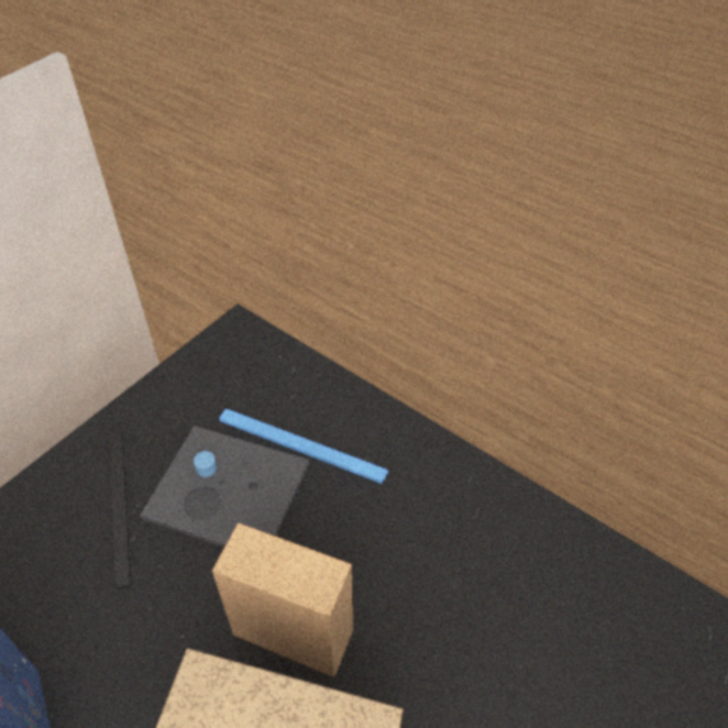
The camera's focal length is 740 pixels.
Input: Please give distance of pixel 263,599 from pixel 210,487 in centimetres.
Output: around 24 cm
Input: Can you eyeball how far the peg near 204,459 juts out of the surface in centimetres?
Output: around 2 cm
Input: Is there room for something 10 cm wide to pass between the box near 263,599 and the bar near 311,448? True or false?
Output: true
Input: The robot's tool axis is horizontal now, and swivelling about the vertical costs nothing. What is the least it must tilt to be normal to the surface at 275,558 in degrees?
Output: around 90°
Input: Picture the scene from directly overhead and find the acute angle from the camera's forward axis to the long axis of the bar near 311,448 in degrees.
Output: around 66°
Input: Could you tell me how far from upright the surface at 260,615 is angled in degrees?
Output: around 0°
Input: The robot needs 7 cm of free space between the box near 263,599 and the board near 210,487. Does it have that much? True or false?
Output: false
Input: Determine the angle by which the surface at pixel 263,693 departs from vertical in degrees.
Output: around 90°
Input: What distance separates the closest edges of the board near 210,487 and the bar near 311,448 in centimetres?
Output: around 1 cm
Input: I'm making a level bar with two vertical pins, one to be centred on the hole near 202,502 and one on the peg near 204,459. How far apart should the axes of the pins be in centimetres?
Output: around 5 cm
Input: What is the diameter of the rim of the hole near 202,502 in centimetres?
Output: around 4 cm
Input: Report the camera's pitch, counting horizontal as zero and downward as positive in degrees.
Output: around 48°
